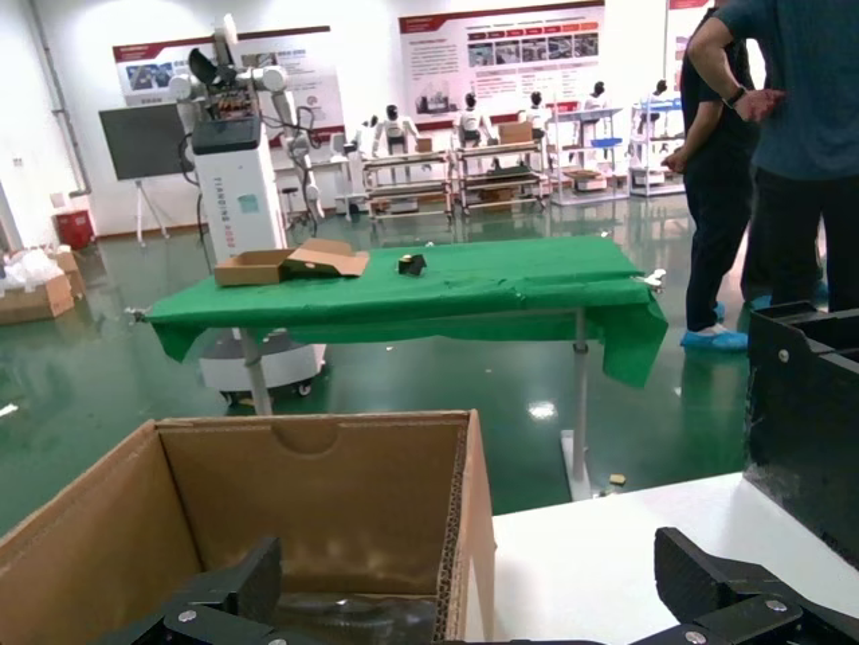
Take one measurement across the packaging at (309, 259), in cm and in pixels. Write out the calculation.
Actual size ≈ 44.1 cm
Edges: (215, 268), (368, 254)
Size in the image = √((368 − 215)² + (268 − 254)²) = 154 px
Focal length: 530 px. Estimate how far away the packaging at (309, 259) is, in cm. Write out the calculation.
Distance = focal length × actual size ÷ size in the image = 530 × 44.1 ÷ 154 = 151.8 cm
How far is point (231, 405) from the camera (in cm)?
223.5
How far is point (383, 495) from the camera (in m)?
0.369
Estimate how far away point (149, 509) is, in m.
0.360
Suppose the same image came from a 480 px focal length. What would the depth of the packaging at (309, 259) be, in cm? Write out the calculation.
Distance = focal length × actual size ÷ size in the image = 480 × 44.1 ÷ 154 = 137.5 cm
